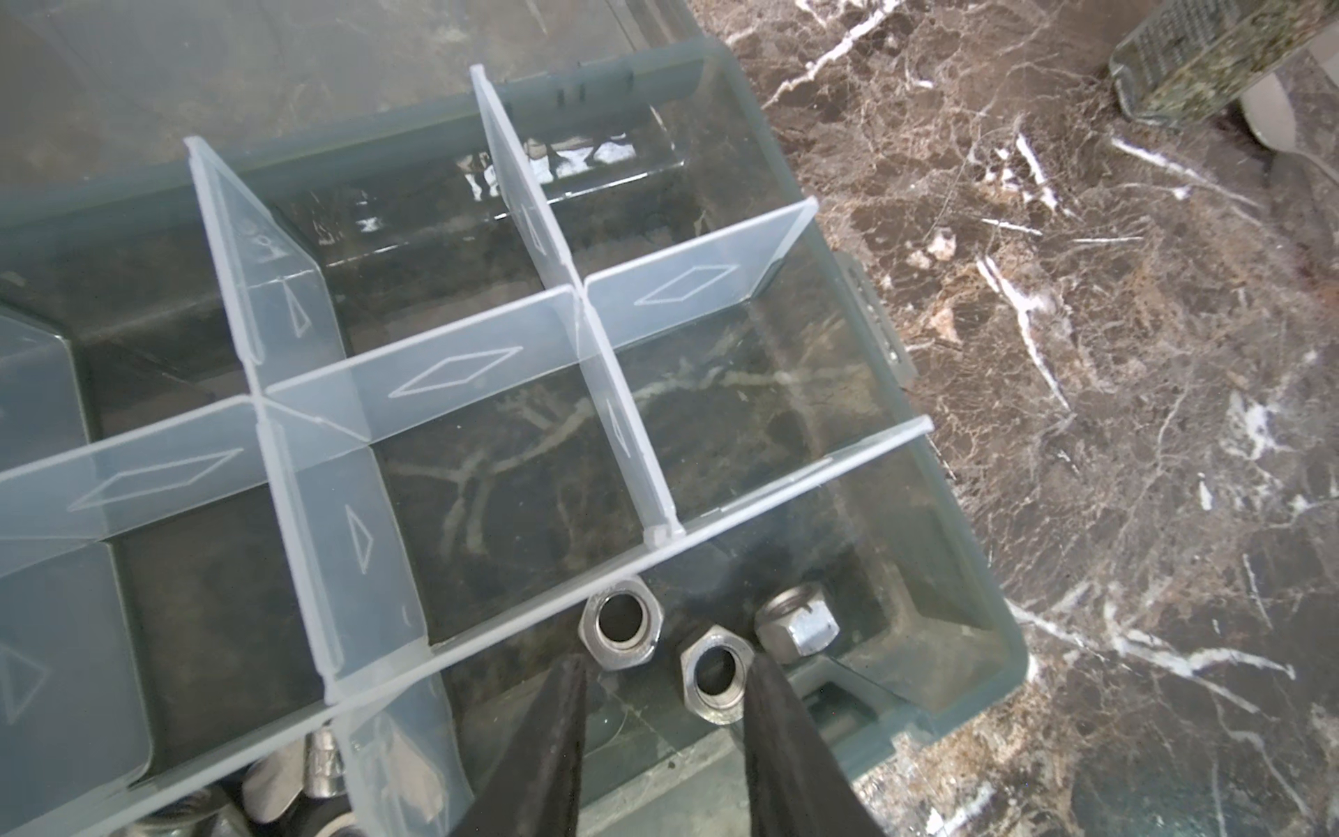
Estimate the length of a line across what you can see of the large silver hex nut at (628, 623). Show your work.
Physical size: about 2.4 cm
Endpoints: (586, 646), (661, 606)
Size in the image = sqrt((661 - 586)^2 + (646 - 606)^2) = 85 px
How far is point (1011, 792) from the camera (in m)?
0.161
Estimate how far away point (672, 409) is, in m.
0.172
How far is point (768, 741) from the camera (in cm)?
7.3
